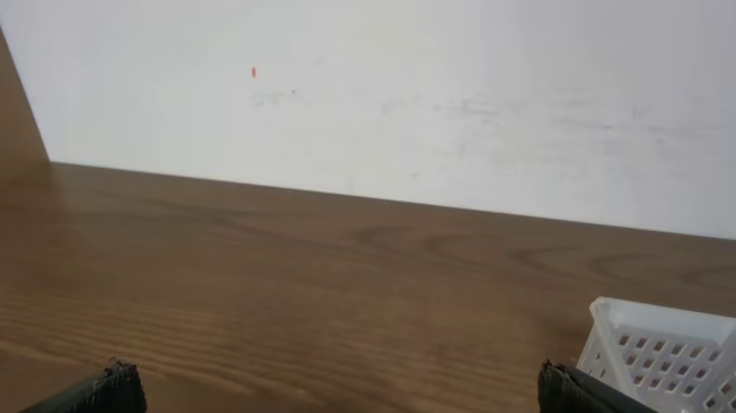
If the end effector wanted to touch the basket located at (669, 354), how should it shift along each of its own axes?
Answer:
0.273 m to the right, 0.166 m down, 0.197 m forward
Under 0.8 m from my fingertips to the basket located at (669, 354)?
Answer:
Yes
